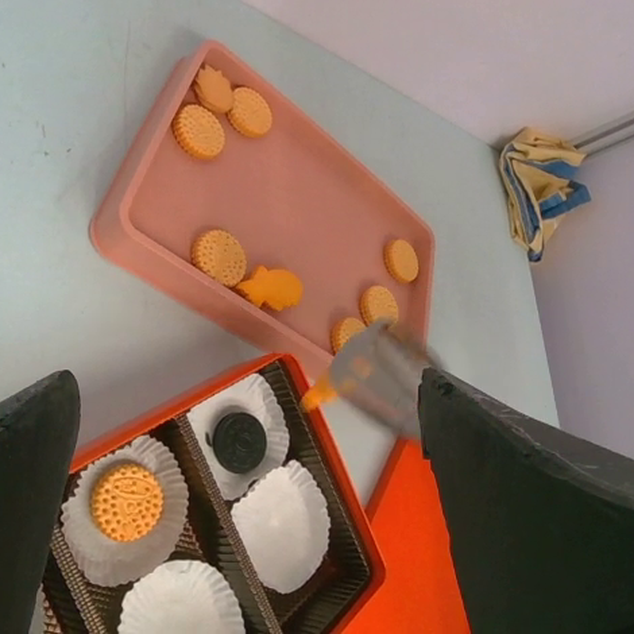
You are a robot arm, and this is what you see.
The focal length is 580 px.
<question>Estimate the real-world distance between the orange cookie at 197,128 and the pale pink shallow tray at 285,189. I need it in cm.</question>
<answer>10.9</answer>
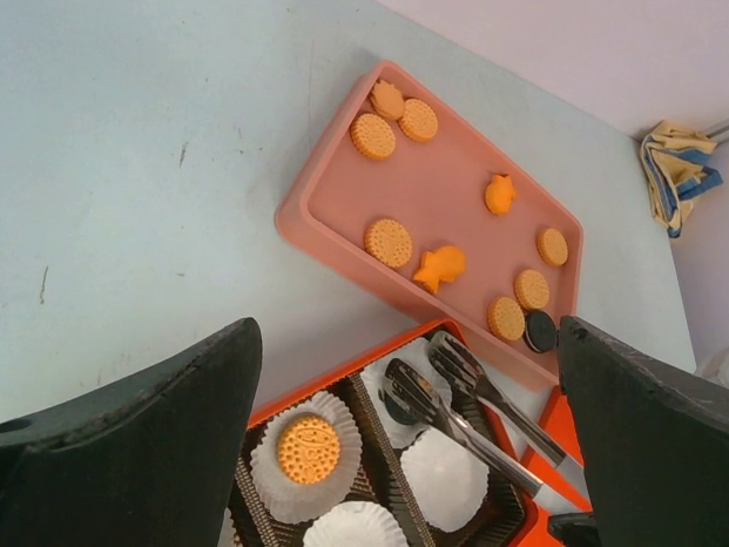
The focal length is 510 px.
<question>Estimate the real-world distance between the cookie at 309,447 and the white paper cup at 298,502. I need it in cm.</question>
<answer>3.9</answer>
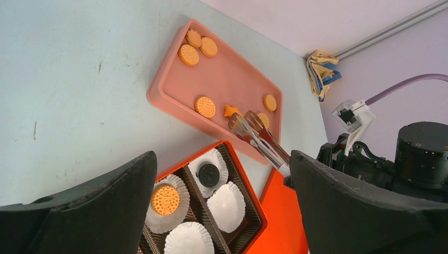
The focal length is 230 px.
<question>Estimate the real-world distance between the orange cookie at 188,55 and the pale pink shallow tray at 223,79. I need it in cm.</question>
<answer>10.6</answer>
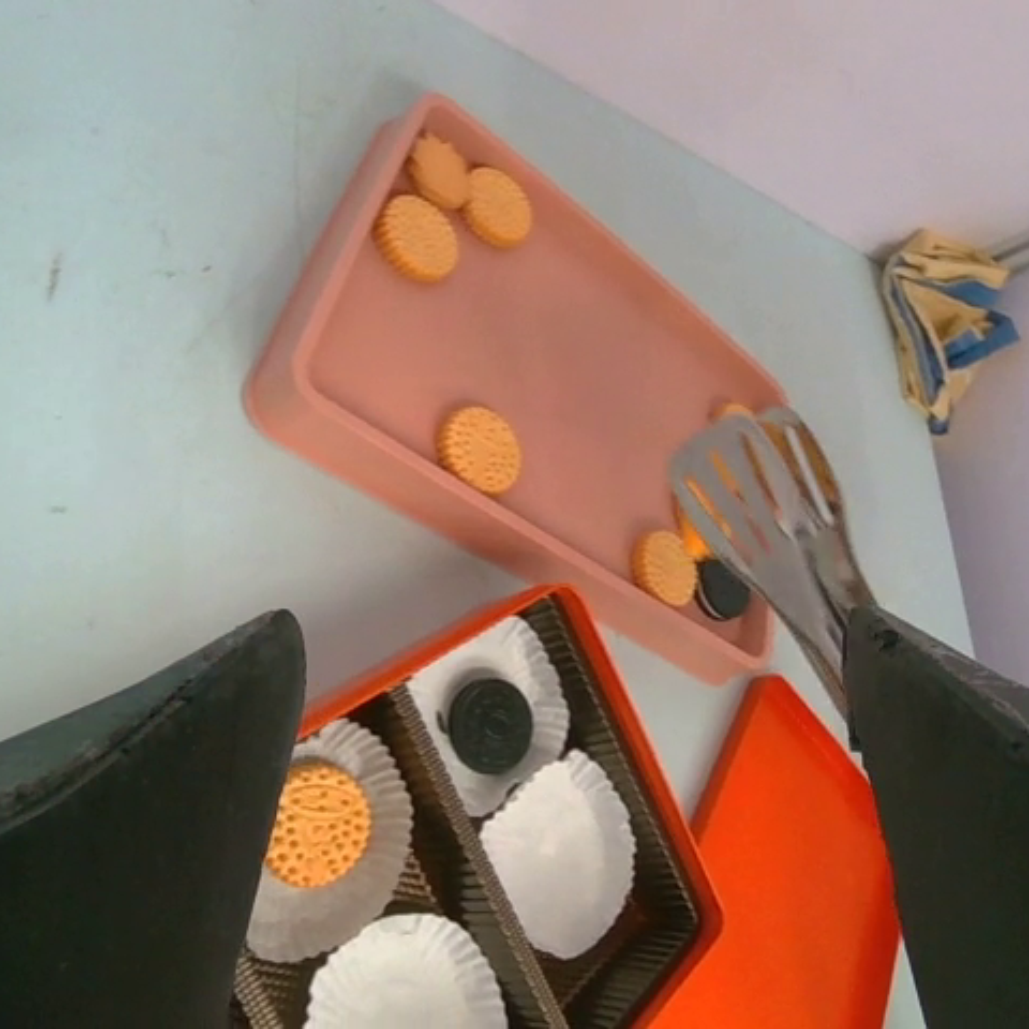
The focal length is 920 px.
<question>Estimate the real-world distance between the orange cookie at 414,236 and the pale pink shallow tray at 554,337. I need it in cm.</question>
<answer>10.8</answer>
